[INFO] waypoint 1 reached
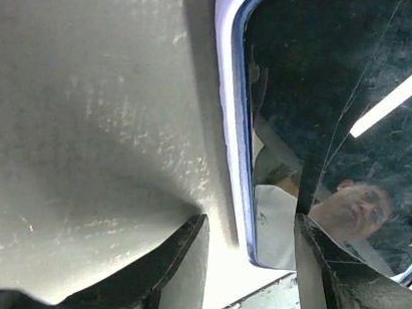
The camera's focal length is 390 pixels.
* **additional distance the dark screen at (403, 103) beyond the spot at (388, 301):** 3 centimetres
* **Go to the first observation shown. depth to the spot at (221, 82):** 10 centimetres
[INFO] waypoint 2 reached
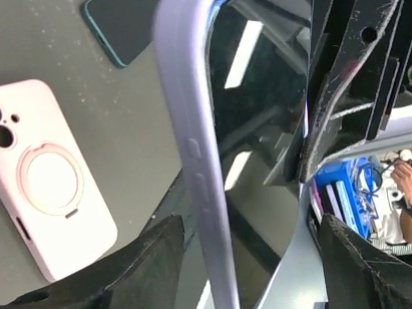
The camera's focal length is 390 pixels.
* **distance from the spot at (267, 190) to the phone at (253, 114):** 4 centimetres
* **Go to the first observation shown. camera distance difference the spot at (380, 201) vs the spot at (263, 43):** 5 centimetres
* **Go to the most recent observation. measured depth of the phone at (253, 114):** 12 centimetres
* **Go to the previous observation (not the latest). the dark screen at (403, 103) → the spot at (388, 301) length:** 6 centimetres
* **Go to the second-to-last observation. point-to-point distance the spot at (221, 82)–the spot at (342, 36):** 3 centimetres
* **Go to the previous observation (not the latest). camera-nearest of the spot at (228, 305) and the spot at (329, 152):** The spot at (329, 152)
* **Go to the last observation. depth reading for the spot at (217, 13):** 9 centimetres
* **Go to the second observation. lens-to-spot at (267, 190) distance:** 15 centimetres
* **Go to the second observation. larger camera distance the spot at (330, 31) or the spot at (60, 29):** The spot at (60, 29)
